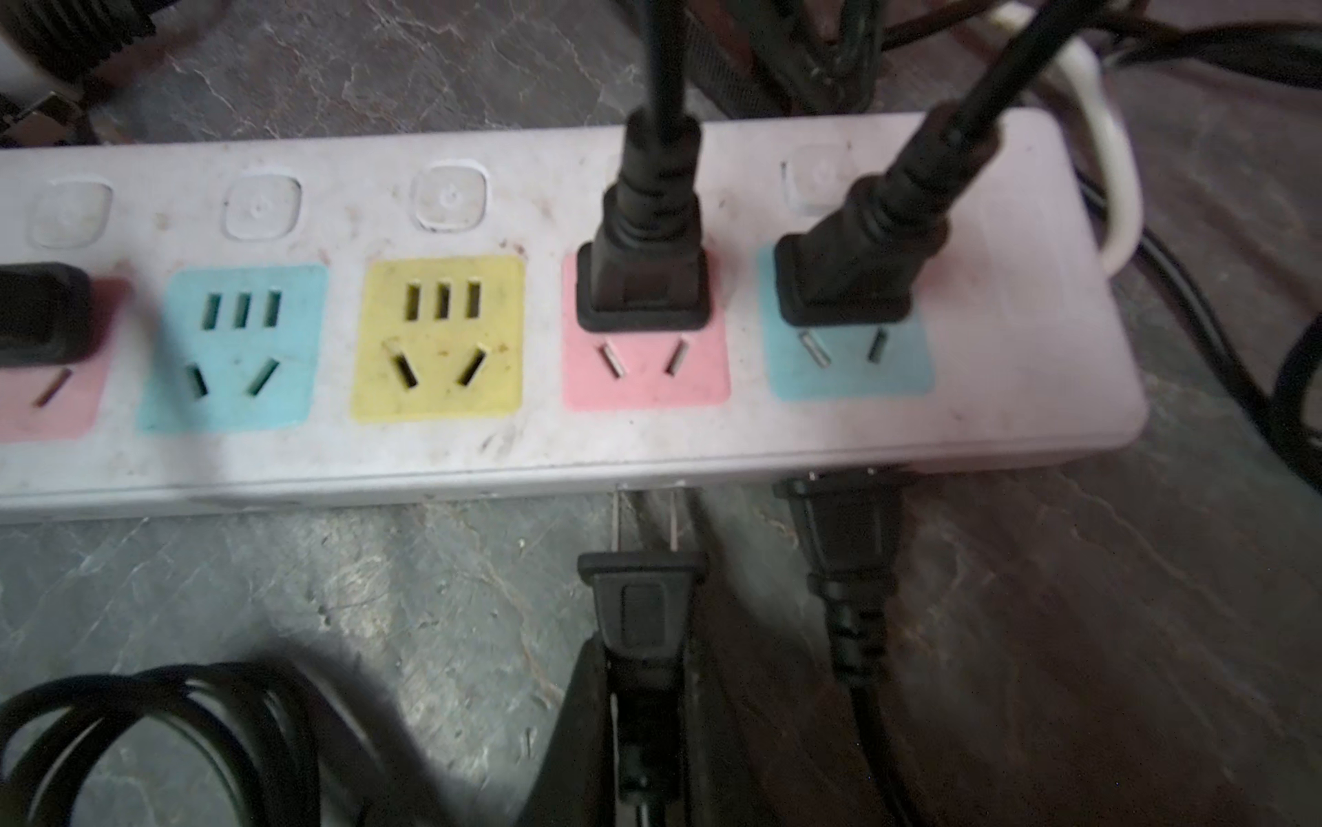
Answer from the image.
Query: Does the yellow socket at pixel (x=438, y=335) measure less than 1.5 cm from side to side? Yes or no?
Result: no
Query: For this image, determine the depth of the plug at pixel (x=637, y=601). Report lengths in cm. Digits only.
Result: 8.5
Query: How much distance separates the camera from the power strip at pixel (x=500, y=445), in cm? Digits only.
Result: 9.1
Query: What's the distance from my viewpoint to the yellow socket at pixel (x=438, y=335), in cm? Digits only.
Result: 9.6
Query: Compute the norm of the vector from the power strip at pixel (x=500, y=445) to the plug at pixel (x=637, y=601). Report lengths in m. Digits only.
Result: 0.038
